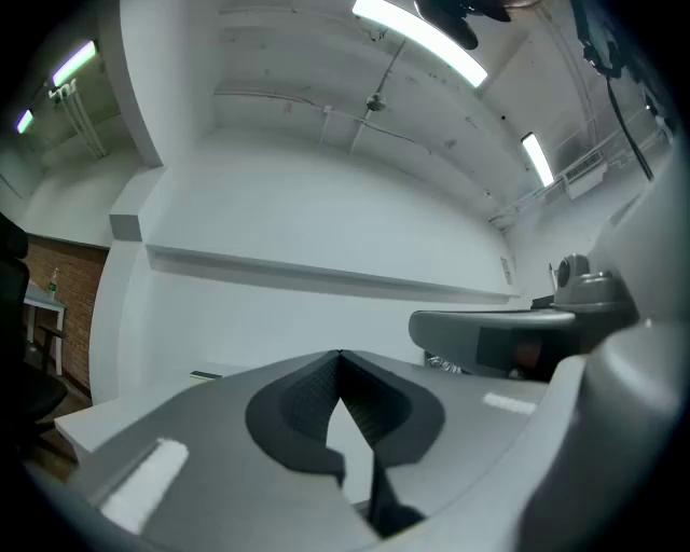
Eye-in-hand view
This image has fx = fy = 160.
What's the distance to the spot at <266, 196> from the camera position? I'd estimate 121.4 centimetres.
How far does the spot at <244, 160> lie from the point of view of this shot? I'd estimate 126.4 centimetres.
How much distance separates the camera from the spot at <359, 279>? 134.0 centimetres from the camera.
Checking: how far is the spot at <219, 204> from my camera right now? It's about 106.6 centimetres away.
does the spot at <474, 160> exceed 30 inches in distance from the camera Yes
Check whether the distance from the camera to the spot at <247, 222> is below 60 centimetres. No
